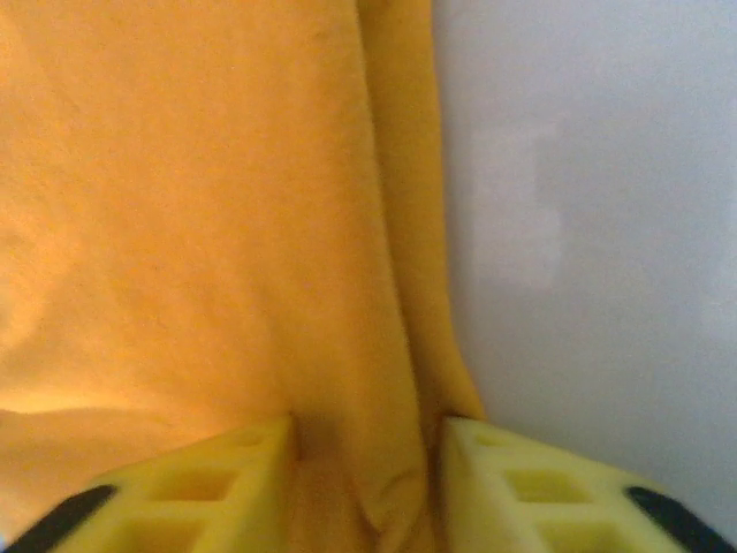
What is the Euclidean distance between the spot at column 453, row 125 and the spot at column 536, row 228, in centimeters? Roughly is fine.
2

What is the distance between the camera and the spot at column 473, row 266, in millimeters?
83

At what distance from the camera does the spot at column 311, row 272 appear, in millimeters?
81

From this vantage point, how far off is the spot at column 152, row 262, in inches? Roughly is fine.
4

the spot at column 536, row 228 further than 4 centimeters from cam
yes

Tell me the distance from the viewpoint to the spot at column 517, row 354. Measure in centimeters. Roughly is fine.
8

